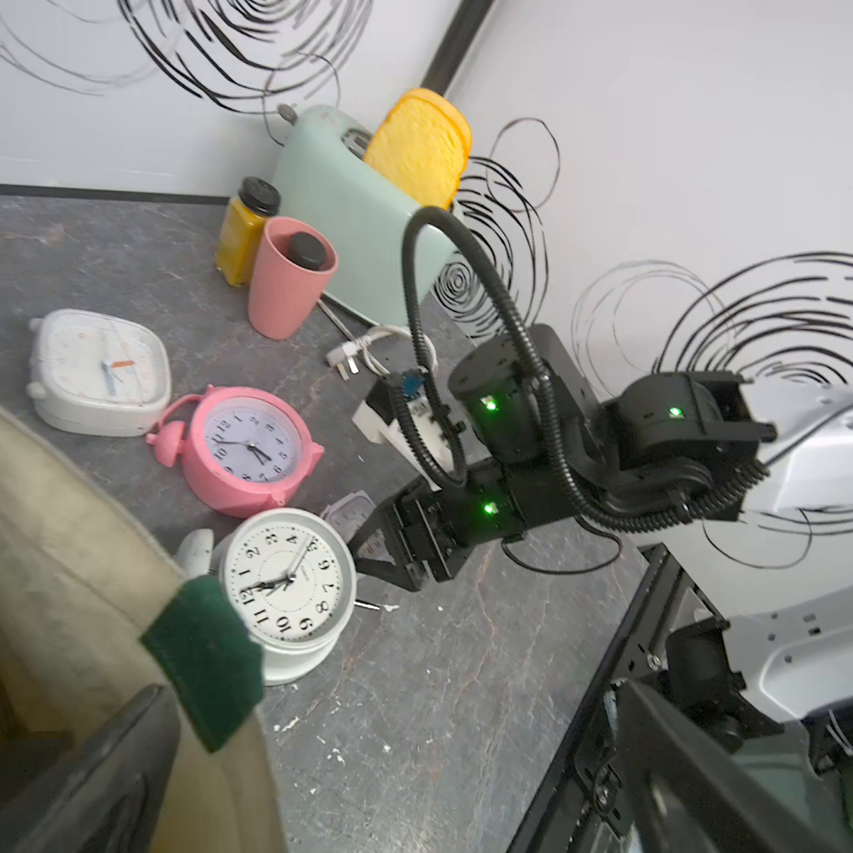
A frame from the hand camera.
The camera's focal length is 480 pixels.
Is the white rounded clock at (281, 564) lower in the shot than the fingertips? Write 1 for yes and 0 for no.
0
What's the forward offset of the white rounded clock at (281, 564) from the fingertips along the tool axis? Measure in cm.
approximately 21.3 centimetres
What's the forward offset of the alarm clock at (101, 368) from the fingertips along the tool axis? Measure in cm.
approximately 29.5 centimetres
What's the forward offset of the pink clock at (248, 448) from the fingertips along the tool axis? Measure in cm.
approximately 30.2 centimetres
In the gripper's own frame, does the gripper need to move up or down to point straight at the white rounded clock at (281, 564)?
down
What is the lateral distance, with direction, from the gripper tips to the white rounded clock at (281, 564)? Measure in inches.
3.4 inches to the left
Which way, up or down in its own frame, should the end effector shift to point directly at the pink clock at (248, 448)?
down
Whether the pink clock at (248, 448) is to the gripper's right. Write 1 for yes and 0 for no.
0
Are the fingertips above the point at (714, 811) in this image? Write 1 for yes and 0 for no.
1
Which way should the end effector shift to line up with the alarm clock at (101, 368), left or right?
left
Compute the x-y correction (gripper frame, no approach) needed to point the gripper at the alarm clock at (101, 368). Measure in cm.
23.4 centimetres to the left, 4.1 centimetres down
